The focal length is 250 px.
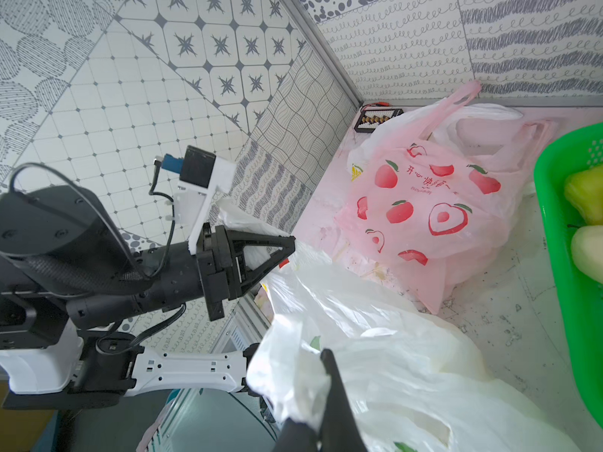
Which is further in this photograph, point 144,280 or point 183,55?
point 183,55

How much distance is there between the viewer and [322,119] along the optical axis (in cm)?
83.8

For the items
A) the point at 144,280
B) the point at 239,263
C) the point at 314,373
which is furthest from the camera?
the point at 239,263

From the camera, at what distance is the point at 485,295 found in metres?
0.426

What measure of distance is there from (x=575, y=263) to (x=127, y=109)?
82.3 cm

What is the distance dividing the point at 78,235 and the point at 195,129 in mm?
522

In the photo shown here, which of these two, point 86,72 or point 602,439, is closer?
point 602,439

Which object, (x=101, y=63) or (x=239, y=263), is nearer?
(x=239, y=263)

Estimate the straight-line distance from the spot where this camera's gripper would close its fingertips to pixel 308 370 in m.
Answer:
0.015

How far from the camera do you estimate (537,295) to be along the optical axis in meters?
0.381

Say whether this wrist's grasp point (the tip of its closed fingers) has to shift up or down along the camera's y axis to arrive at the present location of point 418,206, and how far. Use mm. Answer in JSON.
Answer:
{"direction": "up", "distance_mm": 83}

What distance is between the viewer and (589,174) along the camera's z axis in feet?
1.115

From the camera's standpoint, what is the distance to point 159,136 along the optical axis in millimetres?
594

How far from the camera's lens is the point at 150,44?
53.5cm

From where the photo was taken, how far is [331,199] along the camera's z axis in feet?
2.497

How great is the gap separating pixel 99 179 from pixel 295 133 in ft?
1.655

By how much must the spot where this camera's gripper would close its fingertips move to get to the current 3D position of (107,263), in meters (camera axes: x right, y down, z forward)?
(-0.151, -0.023, 0.103)

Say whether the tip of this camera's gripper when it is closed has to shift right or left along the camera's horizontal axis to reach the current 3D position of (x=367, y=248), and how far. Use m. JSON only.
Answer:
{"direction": "right", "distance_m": 0.134}

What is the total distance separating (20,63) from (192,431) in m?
0.895

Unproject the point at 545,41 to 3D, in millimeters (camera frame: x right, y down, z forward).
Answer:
(424, -299, 410)

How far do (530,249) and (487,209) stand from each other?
0.325ft

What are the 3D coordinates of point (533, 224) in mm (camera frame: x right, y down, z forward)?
(402, -3, 417)

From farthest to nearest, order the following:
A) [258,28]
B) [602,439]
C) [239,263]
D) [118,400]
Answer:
[258,28], [118,400], [602,439], [239,263]

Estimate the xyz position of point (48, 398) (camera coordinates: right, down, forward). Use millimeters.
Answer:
(-327, 209, 351)

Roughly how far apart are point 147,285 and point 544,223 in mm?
487

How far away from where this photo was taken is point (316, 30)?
708 millimetres

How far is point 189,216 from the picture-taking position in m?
0.248
